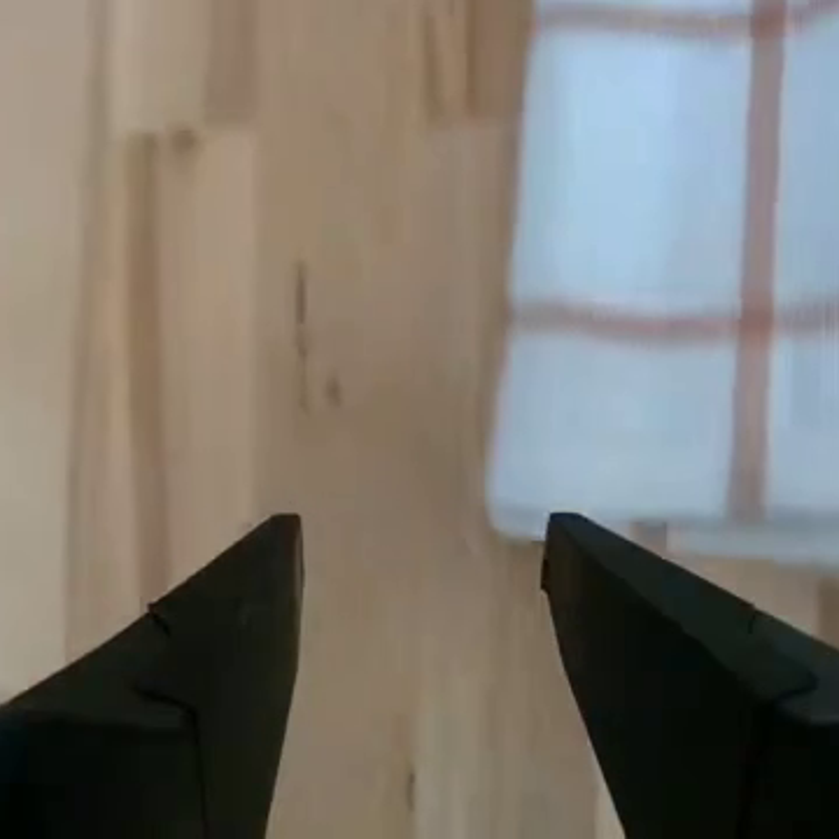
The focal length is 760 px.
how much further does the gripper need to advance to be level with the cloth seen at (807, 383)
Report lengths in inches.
Around 2.6 in to go.
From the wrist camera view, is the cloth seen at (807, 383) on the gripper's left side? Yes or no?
No
